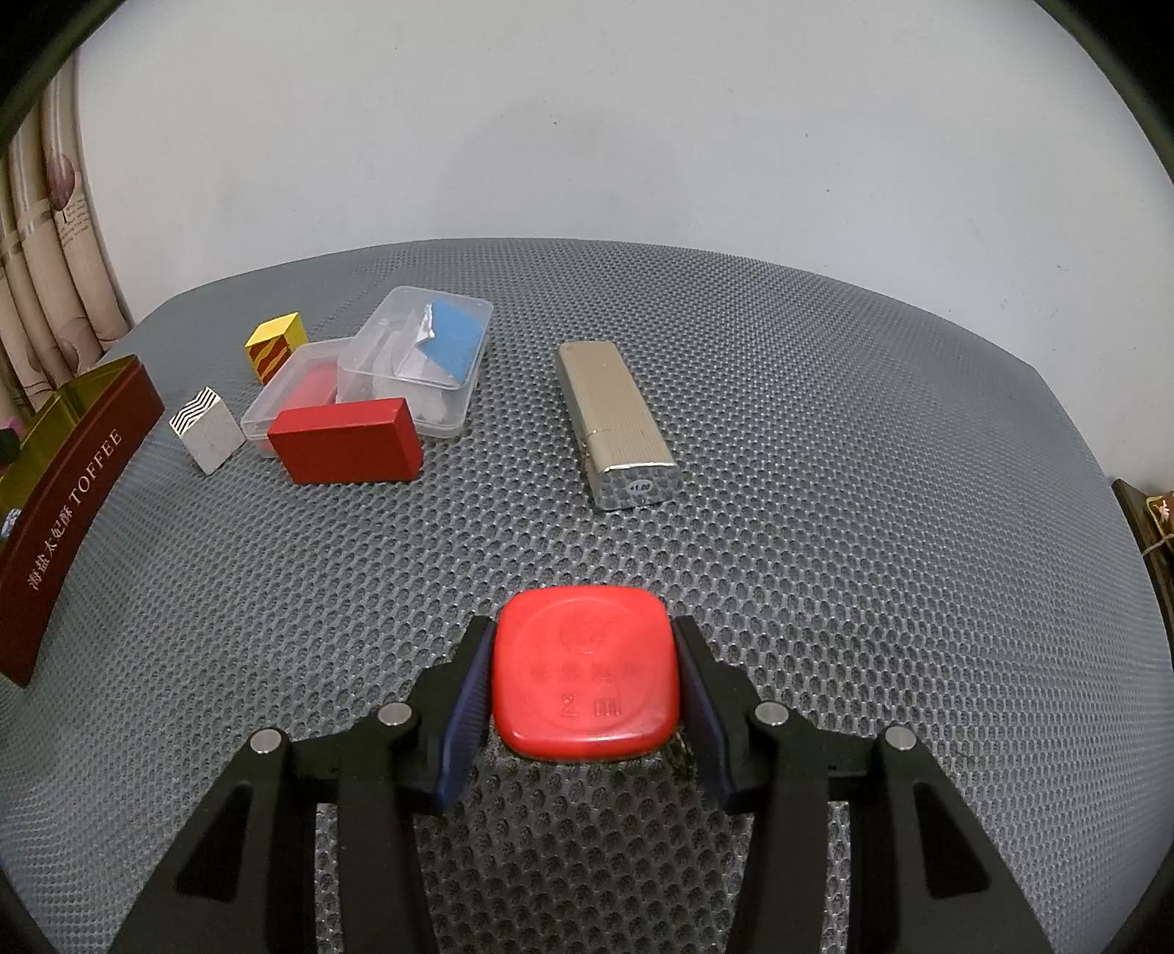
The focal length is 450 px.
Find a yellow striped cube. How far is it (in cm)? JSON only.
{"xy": [276, 346], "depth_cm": 21.8}
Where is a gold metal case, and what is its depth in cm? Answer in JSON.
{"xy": [615, 423], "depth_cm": 16.4}
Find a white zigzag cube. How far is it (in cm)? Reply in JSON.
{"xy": [208, 430], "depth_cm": 17.0}
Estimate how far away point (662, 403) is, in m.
0.20
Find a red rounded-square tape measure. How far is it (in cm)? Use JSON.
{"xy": [584, 683], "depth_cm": 10.0}
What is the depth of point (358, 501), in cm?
16.5
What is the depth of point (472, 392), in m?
0.21
